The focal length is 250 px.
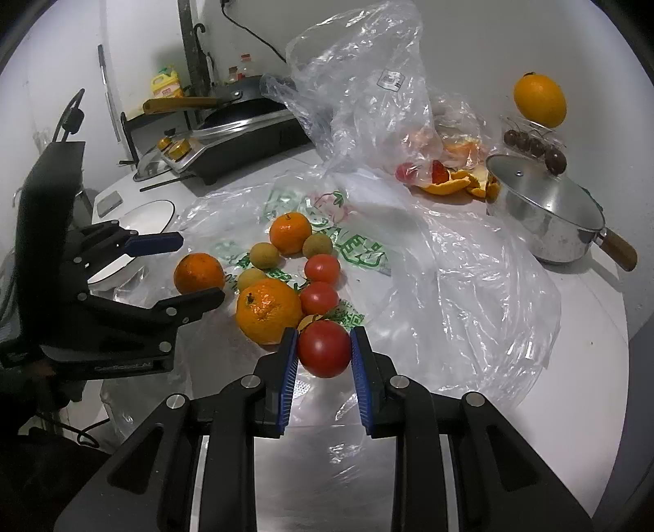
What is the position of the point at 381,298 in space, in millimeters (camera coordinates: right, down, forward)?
(46, 24, 191)

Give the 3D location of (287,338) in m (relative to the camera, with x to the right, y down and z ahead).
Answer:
(-0.016, 0.032, 0.110)

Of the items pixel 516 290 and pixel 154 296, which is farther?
pixel 154 296

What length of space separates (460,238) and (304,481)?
0.17 metres

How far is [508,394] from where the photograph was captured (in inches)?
2.95

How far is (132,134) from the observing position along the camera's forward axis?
0.89 meters

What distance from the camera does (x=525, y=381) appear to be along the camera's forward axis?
7.2 cm

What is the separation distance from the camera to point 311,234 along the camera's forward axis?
23.3 cm

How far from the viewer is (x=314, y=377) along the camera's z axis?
0.15 metres

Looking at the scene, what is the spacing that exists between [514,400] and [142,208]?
1.545 ft

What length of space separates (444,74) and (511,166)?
0.33m

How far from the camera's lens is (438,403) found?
0.222ft

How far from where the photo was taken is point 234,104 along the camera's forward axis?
0.47m

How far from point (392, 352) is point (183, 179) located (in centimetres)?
53.1

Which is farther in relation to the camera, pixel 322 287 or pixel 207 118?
pixel 207 118

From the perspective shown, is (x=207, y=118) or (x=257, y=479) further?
(x=207, y=118)

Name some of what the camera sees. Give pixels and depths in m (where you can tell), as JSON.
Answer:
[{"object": "orange fruit", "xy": [540, 100]}, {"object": "crumpled clear bag", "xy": [368, 98]}, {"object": "red tomato", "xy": [324, 349], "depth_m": 0.106}]

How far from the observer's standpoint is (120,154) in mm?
1056
